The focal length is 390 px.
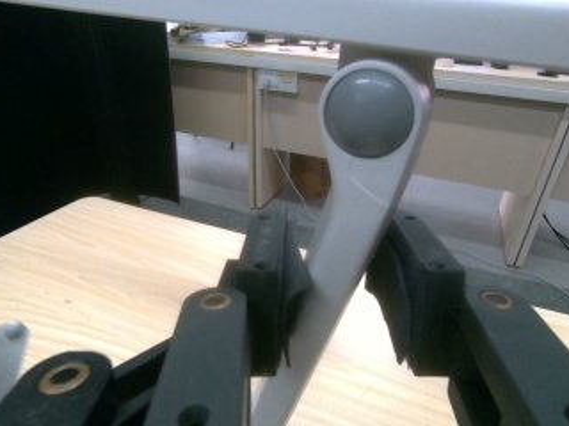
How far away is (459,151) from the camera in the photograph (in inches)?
58.01

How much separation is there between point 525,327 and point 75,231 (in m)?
0.600

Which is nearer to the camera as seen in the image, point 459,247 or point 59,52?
point 59,52

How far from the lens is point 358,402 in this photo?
13.03 inches

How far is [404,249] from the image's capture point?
83mm

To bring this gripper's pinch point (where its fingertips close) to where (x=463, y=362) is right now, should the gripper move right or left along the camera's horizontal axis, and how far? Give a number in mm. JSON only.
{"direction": "right", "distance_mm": 21}

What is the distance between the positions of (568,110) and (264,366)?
5.110 feet

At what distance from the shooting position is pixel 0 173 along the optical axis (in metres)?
0.949

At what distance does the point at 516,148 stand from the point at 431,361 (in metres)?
1.569

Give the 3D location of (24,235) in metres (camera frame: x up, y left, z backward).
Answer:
(-0.031, 0.361, -0.546)

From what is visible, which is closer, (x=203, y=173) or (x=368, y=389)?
(x=368, y=389)

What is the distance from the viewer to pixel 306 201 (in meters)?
2.046

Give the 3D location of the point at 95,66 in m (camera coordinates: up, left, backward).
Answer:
(0.410, 0.527, -1.093)

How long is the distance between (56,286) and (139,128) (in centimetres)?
86.6

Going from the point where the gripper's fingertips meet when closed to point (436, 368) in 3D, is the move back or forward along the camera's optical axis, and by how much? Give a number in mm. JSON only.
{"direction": "back", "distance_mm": 34}

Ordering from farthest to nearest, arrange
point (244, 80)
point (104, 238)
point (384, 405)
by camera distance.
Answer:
1. point (244, 80)
2. point (104, 238)
3. point (384, 405)

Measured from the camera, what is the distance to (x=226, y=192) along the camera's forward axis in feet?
6.996

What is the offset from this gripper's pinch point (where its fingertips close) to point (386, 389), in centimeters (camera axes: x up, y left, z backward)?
(-15.2, -7.9, -23.0)

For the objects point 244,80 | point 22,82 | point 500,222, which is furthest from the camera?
point 500,222

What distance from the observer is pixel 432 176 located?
1.566 meters

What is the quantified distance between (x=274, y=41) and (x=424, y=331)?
1937 mm

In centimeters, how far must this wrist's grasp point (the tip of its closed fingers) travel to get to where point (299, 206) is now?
188.0

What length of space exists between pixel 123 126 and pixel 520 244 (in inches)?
60.82

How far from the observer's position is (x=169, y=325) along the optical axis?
1.330 ft

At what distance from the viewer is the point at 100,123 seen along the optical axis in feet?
3.795

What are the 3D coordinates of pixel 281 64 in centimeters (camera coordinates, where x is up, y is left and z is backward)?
(59.4, 0.9, -154.7)

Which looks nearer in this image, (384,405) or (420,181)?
(384,405)
